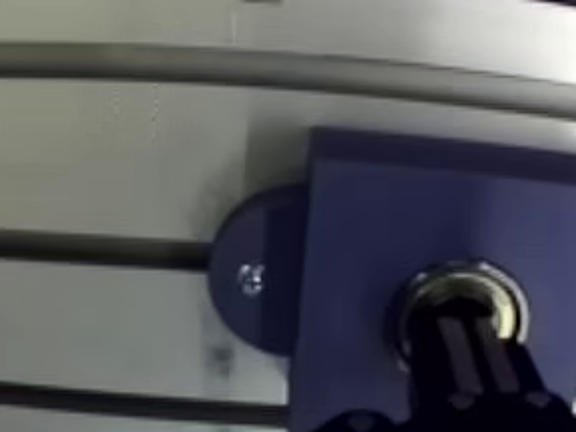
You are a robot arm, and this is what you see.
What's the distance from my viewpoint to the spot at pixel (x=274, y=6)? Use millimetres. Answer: I'd say 172 mm.
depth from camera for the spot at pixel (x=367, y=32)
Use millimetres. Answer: I'd estimate 174 mm.
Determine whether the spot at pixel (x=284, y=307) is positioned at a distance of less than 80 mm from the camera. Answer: No.
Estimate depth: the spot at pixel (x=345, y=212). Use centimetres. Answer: 16.5 cm from the camera.
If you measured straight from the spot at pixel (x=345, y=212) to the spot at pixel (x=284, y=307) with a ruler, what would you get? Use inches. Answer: Close to 1.5 in.
